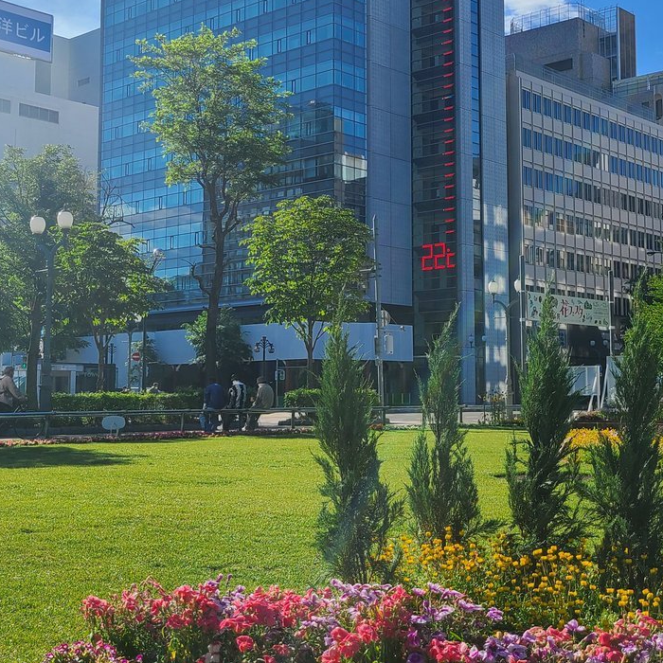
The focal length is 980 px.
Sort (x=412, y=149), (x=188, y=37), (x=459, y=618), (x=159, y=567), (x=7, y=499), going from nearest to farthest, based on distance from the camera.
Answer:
(x=459, y=618) < (x=159, y=567) < (x=7, y=499) < (x=188, y=37) < (x=412, y=149)

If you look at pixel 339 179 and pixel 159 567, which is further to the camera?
pixel 339 179

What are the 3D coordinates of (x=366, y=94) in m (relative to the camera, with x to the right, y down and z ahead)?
(2.52, -17.31, 70.88)

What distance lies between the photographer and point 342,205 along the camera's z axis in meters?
69.3

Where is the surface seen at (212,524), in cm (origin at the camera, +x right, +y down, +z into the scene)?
(-142, 231, 1198)

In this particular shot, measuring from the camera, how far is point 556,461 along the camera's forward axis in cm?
692

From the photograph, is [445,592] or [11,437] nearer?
[445,592]

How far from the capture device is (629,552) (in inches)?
246

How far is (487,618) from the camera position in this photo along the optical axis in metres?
5.23

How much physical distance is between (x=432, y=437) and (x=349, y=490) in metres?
1.20

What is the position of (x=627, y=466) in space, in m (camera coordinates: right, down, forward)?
(1.91, 0.87, 6.30)

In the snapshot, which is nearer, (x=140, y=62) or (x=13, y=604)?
(x=13, y=604)

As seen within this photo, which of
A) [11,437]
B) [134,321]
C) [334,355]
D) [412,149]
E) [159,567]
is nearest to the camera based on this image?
[334,355]

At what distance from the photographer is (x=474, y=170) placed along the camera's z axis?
73.9 m

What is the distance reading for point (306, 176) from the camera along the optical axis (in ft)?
231

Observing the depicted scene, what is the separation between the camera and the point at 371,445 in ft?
23.0

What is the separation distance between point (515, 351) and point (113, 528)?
63745mm

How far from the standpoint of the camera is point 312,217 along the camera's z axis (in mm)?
45027

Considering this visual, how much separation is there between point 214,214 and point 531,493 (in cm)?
3322

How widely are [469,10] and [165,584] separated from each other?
7179 centimetres

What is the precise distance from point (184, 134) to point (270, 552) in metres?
31.3

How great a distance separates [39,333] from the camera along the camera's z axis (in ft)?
146

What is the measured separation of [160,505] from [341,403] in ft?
24.2
